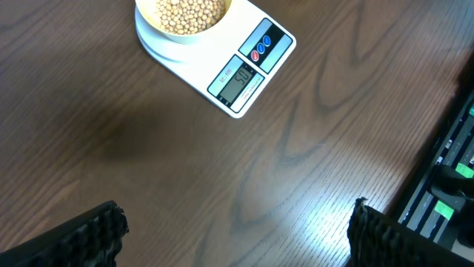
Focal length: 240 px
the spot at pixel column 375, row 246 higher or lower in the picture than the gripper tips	lower
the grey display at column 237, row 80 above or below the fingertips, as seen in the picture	above
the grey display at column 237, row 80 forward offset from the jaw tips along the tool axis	27.0 cm
